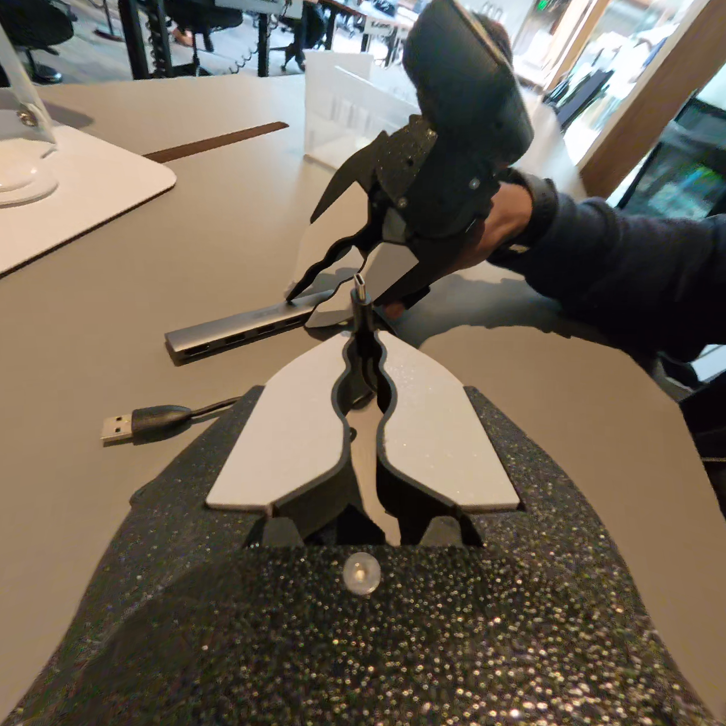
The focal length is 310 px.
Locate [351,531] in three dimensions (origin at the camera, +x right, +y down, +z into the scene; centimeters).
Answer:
(-0.6, 8.6, 15.9)

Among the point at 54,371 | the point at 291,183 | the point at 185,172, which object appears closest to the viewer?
the point at 54,371

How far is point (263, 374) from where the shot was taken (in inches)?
7.91

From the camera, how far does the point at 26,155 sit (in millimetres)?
252

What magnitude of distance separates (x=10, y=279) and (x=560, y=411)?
0.40 meters

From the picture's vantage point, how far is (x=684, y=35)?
1046 mm

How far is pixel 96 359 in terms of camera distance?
176 millimetres

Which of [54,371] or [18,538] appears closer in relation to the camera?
[18,538]

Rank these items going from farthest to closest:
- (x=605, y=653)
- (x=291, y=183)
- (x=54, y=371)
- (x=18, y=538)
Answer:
(x=291, y=183) → (x=54, y=371) → (x=18, y=538) → (x=605, y=653)

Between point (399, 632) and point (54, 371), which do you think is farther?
point (54, 371)

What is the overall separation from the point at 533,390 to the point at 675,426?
0.16 metres

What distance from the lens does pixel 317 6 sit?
3154mm

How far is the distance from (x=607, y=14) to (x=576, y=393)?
6.79m

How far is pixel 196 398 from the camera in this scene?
0.586 feet

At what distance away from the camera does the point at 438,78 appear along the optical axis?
0.11m

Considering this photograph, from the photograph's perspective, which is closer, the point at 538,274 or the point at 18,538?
the point at 18,538

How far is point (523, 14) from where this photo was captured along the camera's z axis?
4603 millimetres

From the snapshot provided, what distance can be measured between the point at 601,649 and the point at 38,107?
0.44 meters

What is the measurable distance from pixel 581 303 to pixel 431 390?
31.9 centimetres

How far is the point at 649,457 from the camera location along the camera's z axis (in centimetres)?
25.6

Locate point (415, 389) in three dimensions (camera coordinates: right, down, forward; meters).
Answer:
(0.016, 0.008, 0.093)

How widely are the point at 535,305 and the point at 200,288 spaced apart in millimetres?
344

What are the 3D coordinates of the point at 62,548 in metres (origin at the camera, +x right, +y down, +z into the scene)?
(-0.120, 0.074, 0.126)
